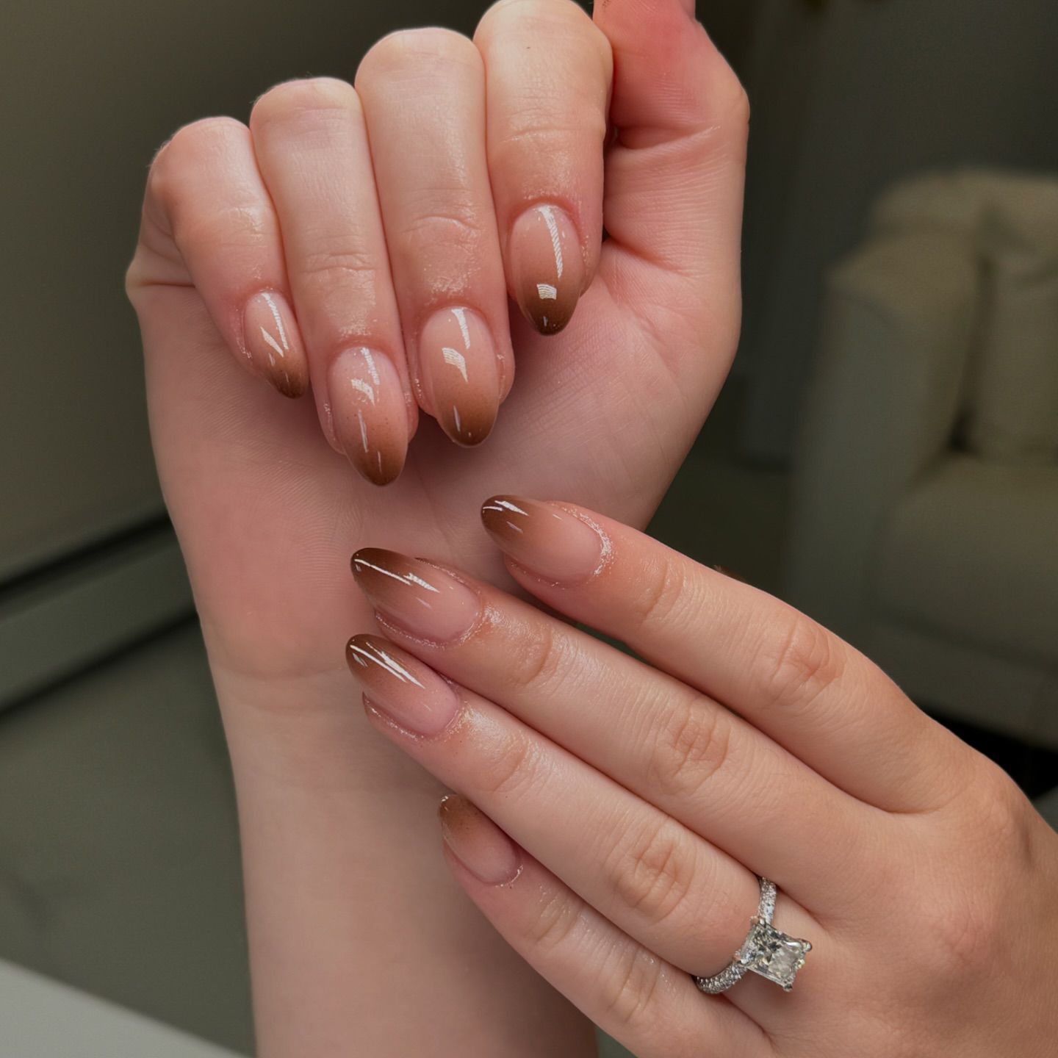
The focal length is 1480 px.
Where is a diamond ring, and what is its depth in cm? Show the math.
Location: (762, 951)
Edges: (714, 995), (776, 891)
Span in pixels = sqrt((776 - 714)^2 + (995 - 891)^2) = 121 px
Physical span ≈ 1.7 cm
Distance = focal length * physical span / span in pixels = 1480 * 1.7 / 121 = 20.8 cm
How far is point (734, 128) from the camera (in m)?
0.221
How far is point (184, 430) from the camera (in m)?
0.231
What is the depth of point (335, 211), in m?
0.191
